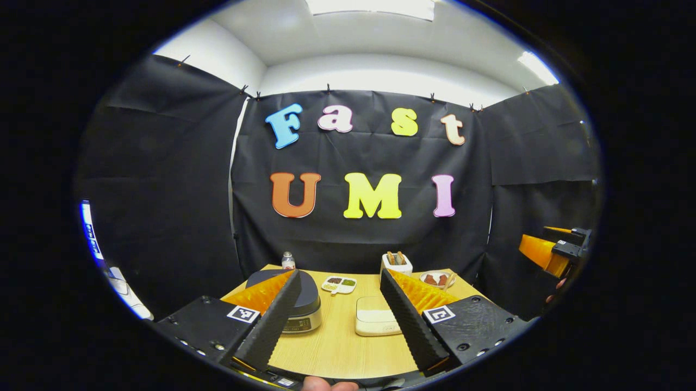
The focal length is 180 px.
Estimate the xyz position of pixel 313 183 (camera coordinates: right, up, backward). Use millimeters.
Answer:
(-202, 88, -1030)

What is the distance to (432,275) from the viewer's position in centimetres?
76.6

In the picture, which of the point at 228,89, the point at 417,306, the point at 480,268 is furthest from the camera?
the point at 480,268

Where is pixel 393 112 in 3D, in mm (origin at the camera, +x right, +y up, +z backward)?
(333, 675, -1063)

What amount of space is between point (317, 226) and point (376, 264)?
448mm

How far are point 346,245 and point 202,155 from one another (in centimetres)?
108.3

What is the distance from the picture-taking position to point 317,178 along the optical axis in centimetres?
103.1

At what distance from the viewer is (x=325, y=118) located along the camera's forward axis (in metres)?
1.05

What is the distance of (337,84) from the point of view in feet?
3.59

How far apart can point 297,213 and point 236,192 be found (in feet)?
1.50

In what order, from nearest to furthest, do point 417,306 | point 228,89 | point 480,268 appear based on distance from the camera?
point 417,306 → point 228,89 → point 480,268

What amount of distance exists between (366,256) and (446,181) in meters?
0.75

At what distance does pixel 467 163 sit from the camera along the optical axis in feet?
3.26

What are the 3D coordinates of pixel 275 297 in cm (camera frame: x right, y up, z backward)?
(-4.5, -7.3, -8.6)

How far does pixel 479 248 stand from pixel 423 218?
1.829 feet

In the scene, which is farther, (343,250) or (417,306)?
(343,250)

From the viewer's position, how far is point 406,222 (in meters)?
1.01

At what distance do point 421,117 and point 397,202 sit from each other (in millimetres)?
735

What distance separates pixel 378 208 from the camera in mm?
1036

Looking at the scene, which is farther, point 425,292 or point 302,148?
point 302,148

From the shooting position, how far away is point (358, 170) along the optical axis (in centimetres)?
105.9

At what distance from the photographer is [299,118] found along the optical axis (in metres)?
1.06
